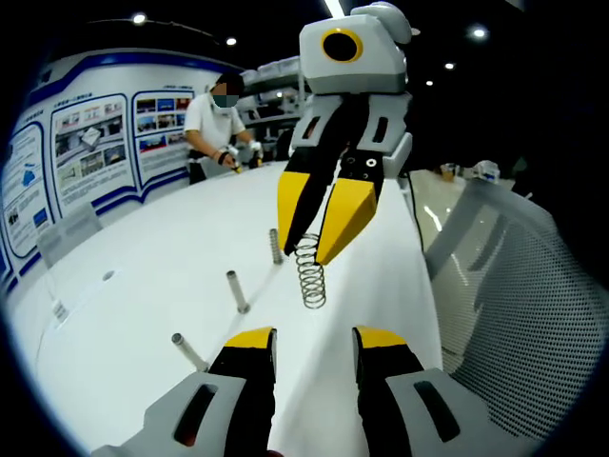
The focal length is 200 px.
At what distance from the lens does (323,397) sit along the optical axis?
13.2 cm

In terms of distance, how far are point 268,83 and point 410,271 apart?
2.774 metres

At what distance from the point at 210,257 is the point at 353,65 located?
1.185 feet

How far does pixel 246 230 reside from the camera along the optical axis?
435mm

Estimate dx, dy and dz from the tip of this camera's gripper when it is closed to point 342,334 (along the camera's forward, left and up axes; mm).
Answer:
(79, -30, -49)

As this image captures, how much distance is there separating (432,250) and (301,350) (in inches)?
10.58

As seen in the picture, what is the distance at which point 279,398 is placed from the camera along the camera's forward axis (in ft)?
0.430

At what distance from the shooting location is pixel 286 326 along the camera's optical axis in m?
0.209

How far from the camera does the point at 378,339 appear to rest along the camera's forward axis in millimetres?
85

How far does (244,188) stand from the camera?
83.4cm

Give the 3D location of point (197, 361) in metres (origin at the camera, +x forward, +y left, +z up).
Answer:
(0.137, 0.105, -0.117)

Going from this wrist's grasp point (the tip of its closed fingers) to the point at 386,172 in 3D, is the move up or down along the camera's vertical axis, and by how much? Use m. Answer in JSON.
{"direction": "up", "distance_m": 0.095}

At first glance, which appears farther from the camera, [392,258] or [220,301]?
[392,258]

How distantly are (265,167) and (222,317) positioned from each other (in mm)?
1378

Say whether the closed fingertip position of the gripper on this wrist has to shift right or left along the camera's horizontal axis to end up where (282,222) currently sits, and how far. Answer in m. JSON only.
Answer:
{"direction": "left", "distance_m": 0.020}

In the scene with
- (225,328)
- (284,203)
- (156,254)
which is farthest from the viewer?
(156,254)

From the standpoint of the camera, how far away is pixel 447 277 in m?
0.257

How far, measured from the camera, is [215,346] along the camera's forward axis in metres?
0.178

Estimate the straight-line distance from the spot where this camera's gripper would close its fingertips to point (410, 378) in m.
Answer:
0.072

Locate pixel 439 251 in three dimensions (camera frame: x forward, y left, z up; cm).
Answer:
(28.9, -21.5, -3.0)

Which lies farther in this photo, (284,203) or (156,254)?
(156,254)

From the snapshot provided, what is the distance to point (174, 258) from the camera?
1.108 ft

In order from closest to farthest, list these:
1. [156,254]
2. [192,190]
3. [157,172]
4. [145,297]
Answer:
[145,297]
[156,254]
[192,190]
[157,172]

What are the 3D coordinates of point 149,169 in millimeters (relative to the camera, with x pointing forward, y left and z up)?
(1603, 1759, 701)

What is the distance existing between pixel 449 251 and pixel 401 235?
4.95 inches

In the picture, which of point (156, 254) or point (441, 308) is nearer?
point (441, 308)

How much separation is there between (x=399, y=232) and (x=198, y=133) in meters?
1.345
